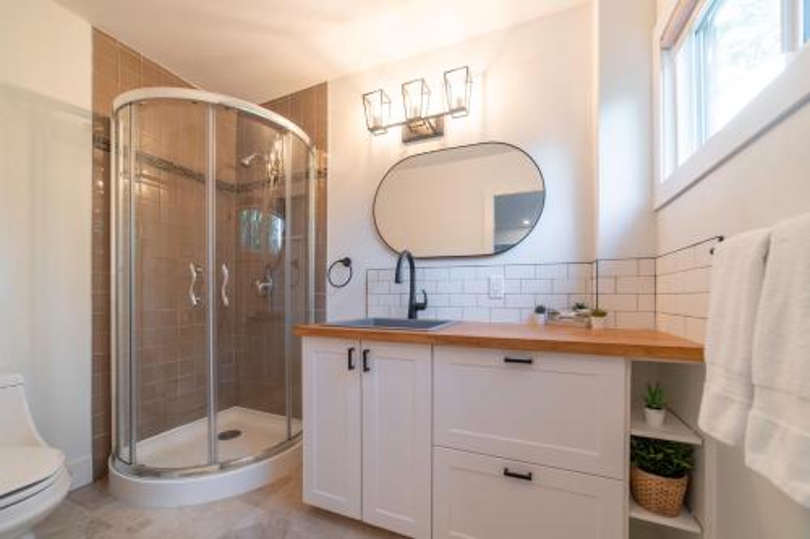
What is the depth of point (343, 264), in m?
2.248
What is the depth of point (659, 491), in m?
1.108
